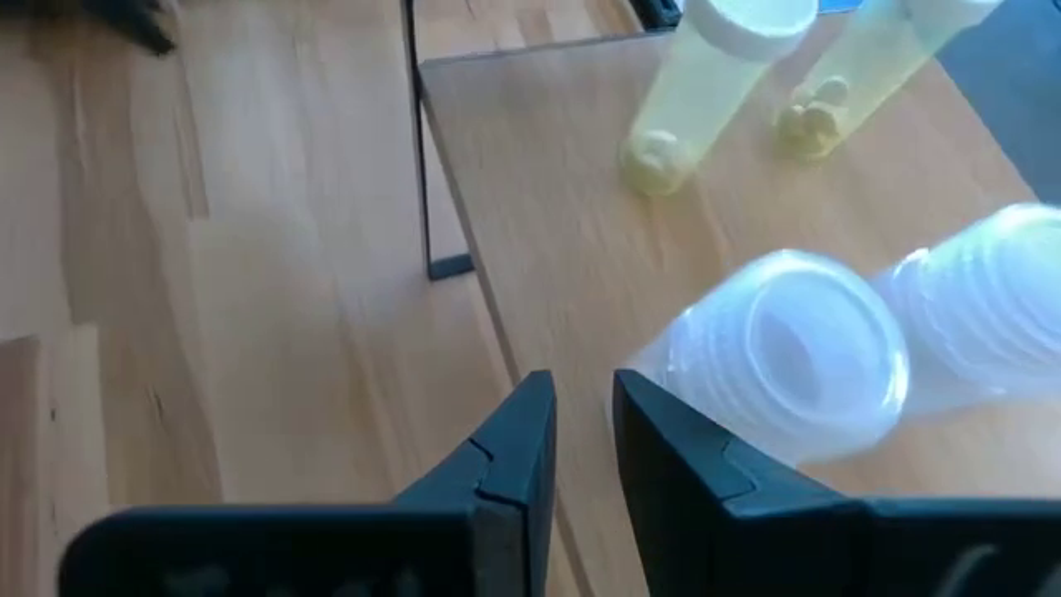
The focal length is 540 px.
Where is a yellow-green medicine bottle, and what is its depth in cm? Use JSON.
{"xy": [735, 33], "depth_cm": 10.9}
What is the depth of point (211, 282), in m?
0.274
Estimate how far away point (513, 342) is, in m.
0.136
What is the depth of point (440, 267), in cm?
29.6
